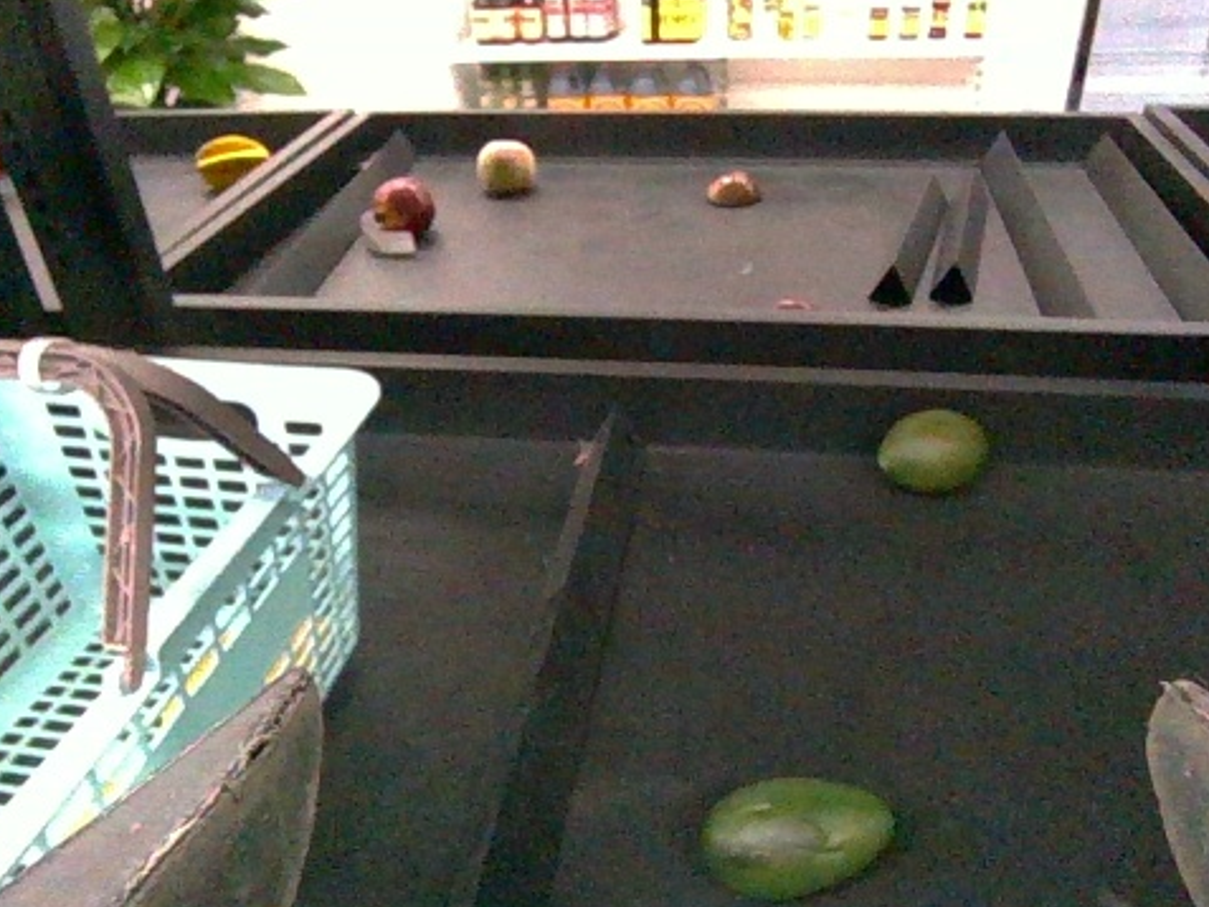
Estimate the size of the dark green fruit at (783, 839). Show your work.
Actual size: about 9.7 cm
Endpoints: (703, 839), (890, 839)
Size in pixels = 890 - 703 = 187 px
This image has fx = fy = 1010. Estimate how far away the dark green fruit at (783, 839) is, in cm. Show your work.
Depth = focal length * actual size / size in pixels = 1010 * 9.7 / 187 = 52.4 cm
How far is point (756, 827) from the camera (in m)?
0.52
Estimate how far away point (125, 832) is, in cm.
7.4
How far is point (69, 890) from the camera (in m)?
0.07
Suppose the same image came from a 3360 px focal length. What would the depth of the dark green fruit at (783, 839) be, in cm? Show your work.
Depth = focal length * actual size / size in pixels = 3360 * 9.7 / 187 = 174.3 cm
